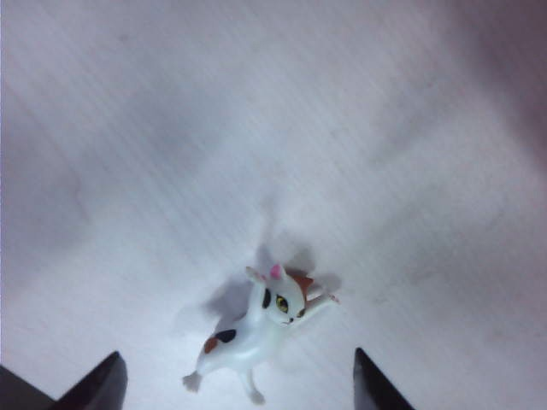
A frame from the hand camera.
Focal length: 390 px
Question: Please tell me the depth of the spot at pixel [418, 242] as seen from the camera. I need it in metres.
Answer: 0.148 metres.

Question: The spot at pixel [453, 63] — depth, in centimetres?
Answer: 12.6 centimetres.

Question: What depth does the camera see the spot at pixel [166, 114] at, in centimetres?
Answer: 13.2 centimetres.

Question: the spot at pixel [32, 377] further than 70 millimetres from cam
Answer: Yes.

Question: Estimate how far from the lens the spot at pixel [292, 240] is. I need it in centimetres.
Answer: 14.8 centimetres.

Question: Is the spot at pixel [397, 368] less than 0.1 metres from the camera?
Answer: No.

